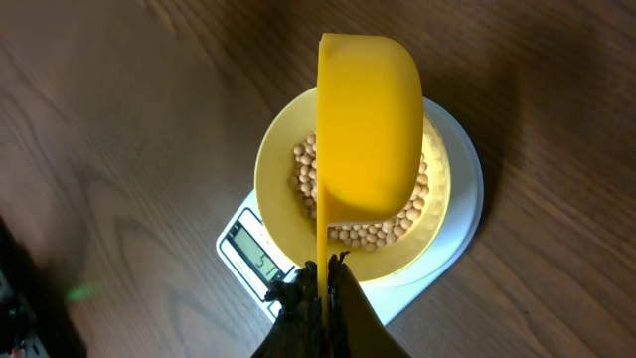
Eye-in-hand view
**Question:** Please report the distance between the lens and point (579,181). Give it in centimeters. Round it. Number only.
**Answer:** 21

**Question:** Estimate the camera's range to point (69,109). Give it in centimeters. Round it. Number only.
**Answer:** 42

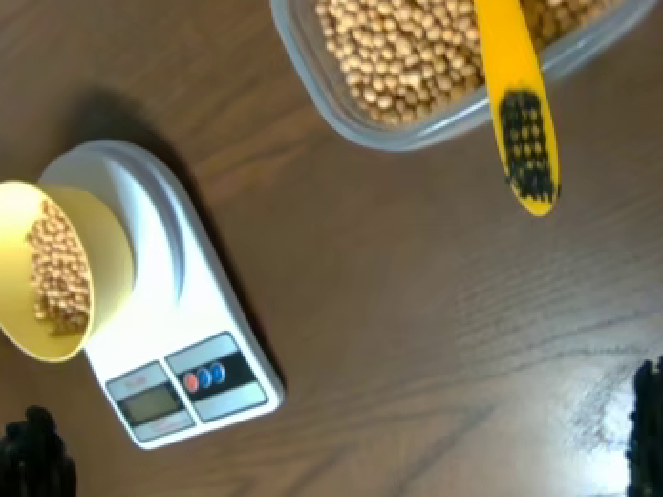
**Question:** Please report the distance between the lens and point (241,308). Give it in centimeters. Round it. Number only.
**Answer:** 41

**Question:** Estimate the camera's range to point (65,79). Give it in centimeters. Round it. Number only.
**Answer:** 46

